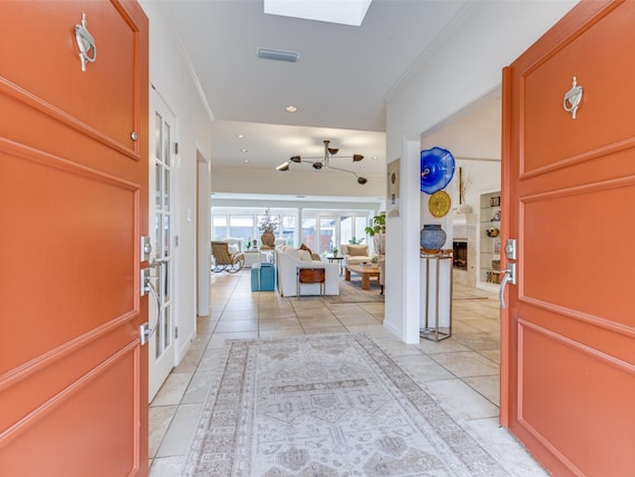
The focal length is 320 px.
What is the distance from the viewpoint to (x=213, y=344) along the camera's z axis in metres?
3.20

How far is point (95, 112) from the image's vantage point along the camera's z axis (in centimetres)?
97

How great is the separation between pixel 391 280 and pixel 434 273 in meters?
0.52

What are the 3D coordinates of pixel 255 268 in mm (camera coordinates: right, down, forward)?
(-1213, 586, 6203)

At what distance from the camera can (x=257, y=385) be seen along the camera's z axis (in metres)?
2.32

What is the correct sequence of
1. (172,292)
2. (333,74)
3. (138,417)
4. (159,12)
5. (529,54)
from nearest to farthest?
(138,417) → (529,54) → (159,12) → (172,292) → (333,74)

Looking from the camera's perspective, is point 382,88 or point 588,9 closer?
point 588,9

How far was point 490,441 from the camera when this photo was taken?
167 centimetres

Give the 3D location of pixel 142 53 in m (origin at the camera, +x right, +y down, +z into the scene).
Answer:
(-0.71, -0.75, 1.29)

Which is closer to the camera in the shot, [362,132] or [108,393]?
[108,393]

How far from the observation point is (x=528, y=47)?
168 centimetres

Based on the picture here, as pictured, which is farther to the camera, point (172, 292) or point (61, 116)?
point (172, 292)

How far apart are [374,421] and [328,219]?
35.9 ft

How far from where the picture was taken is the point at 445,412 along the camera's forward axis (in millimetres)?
1947

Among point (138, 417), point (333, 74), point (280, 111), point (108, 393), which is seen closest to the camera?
point (108, 393)

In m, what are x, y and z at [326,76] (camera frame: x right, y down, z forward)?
(0.09, -1.57, 3.09)

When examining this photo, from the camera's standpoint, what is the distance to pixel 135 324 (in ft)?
4.09

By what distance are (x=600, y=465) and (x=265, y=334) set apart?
2884mm

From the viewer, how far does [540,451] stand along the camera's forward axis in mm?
1475

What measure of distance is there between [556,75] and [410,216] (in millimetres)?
1850

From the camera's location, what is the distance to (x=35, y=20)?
28.9 inches

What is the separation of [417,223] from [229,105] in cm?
260

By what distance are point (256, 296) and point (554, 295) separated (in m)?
4.89
